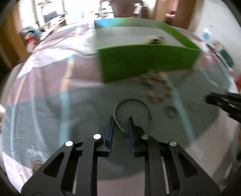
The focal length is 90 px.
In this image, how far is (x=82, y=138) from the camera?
4.61 inches

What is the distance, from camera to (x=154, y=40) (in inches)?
6.64

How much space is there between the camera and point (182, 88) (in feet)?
0.579

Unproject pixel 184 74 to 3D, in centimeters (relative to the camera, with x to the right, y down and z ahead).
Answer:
(17.0, -5.7, 20.1)

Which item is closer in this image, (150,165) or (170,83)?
(150,165)

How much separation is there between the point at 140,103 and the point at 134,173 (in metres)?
0.111

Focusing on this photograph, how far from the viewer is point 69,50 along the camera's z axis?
233mm

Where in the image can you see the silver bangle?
(132,112)

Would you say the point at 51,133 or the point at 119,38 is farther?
the point at 119,38

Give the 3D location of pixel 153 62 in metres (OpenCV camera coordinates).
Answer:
(0.063, -0.063, 0.160)

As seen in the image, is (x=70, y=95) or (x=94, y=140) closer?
(x=94, y=140)

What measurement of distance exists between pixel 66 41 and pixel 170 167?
0.433m

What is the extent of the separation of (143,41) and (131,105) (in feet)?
0.783

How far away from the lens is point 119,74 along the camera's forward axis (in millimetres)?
163

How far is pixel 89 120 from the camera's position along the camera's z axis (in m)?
0.133

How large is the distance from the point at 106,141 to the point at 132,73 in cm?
13.2

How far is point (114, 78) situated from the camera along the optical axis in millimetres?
169

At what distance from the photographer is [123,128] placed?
130mm
